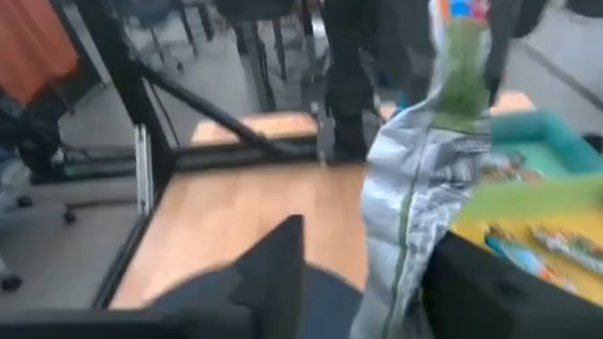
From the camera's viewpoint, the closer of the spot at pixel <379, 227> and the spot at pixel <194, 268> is the spot at pixel <379, 227>.
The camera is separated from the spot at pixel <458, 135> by 3.2 in.
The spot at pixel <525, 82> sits 101.7 in from the camera.
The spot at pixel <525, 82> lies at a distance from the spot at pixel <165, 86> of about 108.4 in.
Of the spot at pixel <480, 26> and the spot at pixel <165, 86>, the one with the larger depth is the spot at pixel <165, 86>.
